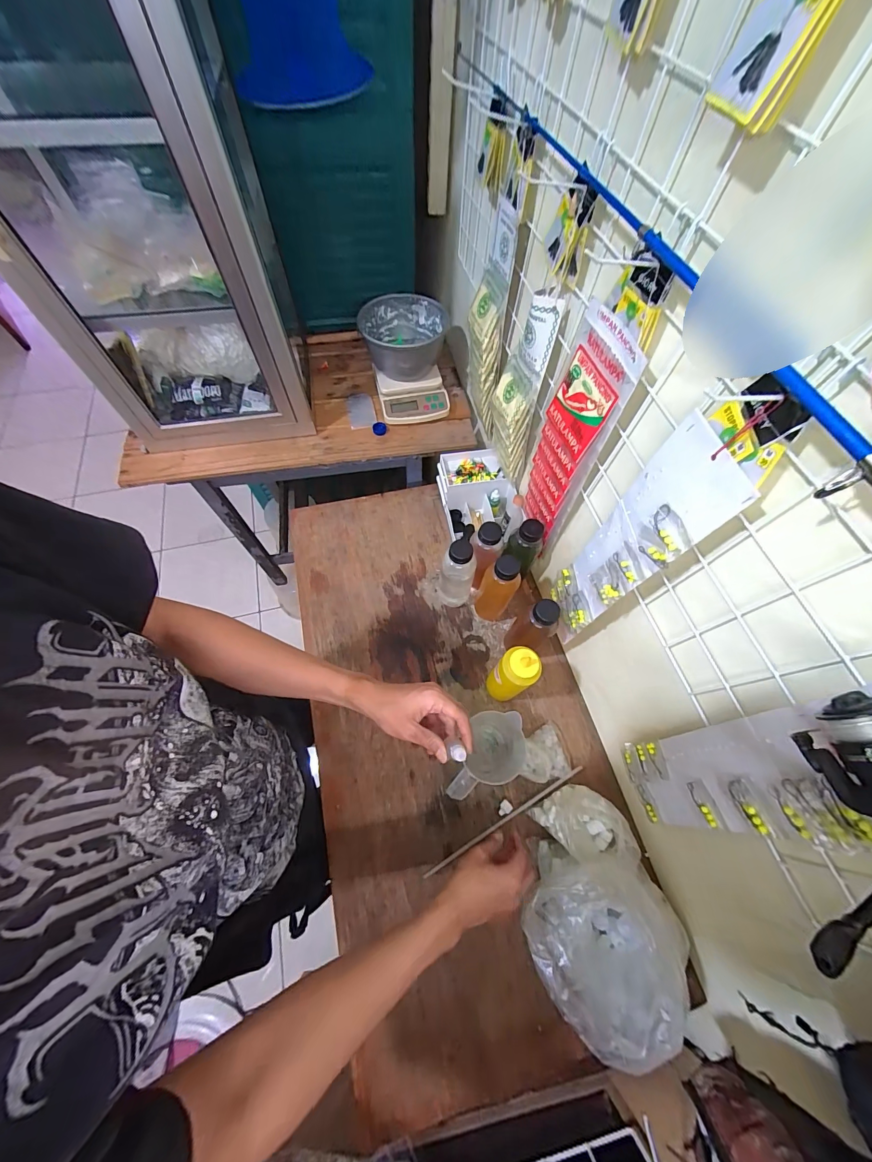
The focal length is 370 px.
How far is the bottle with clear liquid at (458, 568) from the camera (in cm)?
70.2
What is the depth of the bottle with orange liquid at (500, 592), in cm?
69.0
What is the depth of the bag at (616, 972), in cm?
51.2
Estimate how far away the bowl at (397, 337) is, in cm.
88.0
